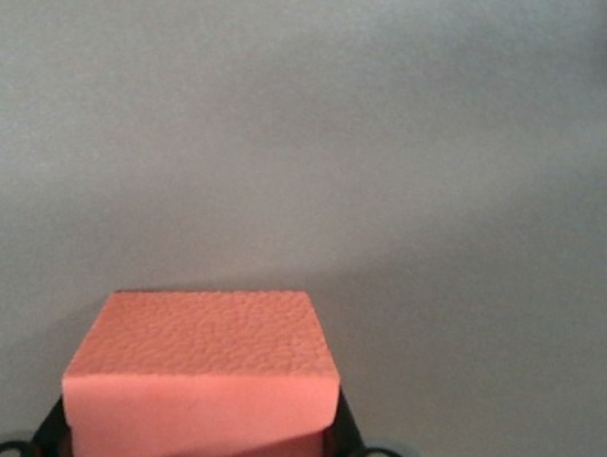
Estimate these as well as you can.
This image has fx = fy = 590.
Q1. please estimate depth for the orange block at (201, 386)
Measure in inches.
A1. 4.9 in

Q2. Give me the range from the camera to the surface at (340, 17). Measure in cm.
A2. 16.7 cm

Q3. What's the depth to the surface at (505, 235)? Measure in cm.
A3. 18.8 cm

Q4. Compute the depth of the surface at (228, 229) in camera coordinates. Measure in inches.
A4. 6.9 in

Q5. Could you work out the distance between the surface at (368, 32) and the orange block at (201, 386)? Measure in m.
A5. 0.108 m

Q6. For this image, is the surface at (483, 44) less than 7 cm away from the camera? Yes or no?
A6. no

